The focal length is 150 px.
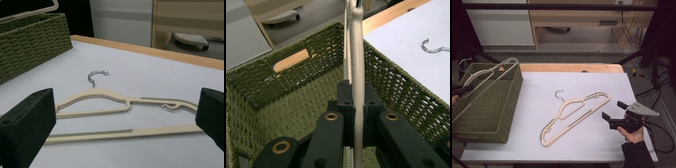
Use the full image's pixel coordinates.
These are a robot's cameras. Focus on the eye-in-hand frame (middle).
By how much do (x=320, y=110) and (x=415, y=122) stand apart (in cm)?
18.6

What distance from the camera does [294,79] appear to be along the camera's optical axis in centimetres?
36.2

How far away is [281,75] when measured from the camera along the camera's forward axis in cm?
33.4

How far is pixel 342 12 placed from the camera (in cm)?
178.8

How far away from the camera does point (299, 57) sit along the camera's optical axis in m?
0.48

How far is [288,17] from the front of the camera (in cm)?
172.5

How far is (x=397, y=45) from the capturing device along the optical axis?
44.0cm

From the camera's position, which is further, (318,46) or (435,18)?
(435,18)

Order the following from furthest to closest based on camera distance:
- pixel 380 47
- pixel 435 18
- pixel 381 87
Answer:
1. pixel 435 18
2. pixel 380 47
3. pixel 381 87

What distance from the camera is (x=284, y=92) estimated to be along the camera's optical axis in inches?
14.64

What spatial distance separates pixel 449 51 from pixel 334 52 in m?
0.30

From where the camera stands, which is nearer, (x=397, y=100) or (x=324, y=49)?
(x=397, y=100)

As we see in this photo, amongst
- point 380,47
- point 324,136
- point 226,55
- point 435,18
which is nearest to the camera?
point 324,136

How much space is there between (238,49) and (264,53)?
0.684 feet

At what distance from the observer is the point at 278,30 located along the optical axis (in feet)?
5.69

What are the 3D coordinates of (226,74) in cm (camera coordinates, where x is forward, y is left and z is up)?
(27.2, 20.2, 1.8)

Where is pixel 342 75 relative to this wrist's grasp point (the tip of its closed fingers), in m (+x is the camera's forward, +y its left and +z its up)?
(0.271, -0.002, 0.028)

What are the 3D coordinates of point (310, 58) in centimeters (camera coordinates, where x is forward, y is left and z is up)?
(34.9, 6.4, 5.9)

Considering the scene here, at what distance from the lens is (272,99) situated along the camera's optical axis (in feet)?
1.19

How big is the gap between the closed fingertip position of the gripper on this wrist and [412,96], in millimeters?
160

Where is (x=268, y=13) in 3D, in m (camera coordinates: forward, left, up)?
(1.250, 0.579, 0.584)

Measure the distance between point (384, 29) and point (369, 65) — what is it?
0.25 meters

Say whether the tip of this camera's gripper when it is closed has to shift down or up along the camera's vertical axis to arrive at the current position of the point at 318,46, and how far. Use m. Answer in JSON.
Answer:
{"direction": "up", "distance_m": 0.091}

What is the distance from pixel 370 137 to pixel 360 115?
0.01m

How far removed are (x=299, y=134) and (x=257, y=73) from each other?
149 millimetres

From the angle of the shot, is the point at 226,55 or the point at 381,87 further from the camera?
the point at 226,55

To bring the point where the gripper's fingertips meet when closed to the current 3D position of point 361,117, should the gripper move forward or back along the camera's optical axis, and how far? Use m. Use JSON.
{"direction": "back", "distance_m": 0.033}
